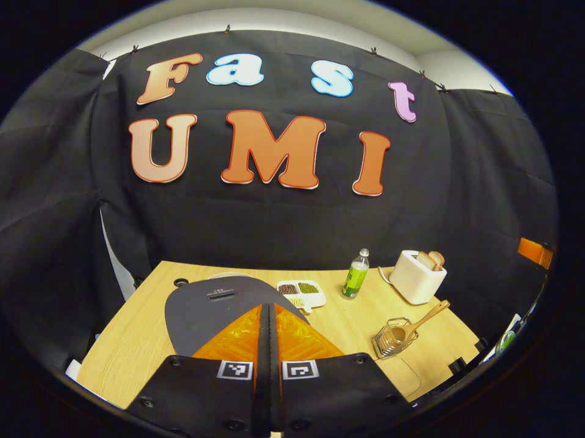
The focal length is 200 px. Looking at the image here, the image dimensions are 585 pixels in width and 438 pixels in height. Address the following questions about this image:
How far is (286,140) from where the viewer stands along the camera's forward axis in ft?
2.140

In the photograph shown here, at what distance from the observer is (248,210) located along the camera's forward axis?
28.69 inches

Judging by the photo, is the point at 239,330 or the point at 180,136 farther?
the point at 180,136

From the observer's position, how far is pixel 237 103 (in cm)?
58.1

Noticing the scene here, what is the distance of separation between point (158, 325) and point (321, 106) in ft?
3.292

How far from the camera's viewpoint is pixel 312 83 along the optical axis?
59.7cm

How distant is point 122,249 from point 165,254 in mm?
299

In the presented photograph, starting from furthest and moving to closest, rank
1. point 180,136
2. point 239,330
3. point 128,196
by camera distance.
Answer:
point 128,196 → point 180,136 → point 239,330

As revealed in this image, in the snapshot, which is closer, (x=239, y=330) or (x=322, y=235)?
(x=239, y=330)

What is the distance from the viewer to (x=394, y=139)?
0.729 meters

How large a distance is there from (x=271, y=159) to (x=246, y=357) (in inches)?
26.77

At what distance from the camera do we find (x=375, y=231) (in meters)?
0.858

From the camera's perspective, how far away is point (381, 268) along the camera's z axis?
2.854ft

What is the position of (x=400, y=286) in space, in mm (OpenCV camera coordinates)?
(443, 298, 654)

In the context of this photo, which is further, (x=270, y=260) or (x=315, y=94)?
(x=270, y=260)

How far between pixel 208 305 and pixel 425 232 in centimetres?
107.9

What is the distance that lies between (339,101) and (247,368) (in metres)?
0.870

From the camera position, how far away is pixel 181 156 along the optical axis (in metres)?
0.614

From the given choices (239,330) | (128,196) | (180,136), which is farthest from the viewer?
(128,196)

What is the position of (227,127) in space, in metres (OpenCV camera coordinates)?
(-0.222, -0.379, 0.602)

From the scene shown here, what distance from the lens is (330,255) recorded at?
864 millimetres

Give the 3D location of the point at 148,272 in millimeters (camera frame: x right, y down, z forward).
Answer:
(-859, 375, 897)

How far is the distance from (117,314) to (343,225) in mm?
932
